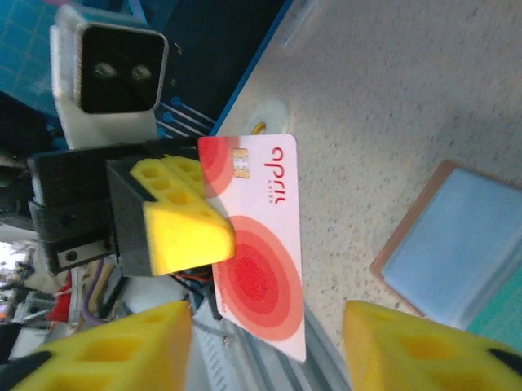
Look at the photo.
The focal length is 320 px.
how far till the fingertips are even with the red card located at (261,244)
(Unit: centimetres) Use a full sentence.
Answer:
The remaining forward travel before the fingers are even with the red card located at (261,244) is 3.4cm.
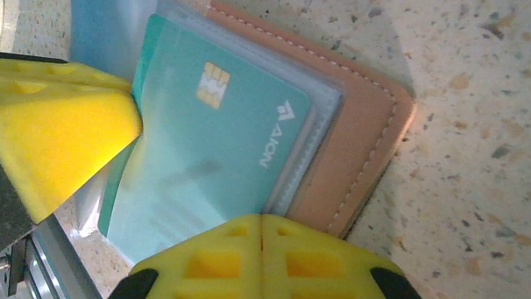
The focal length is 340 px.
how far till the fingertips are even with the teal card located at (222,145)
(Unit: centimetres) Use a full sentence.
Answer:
The remaining forward travel before the fingers are even with the teal card located at (222,145) is 1.1cm.
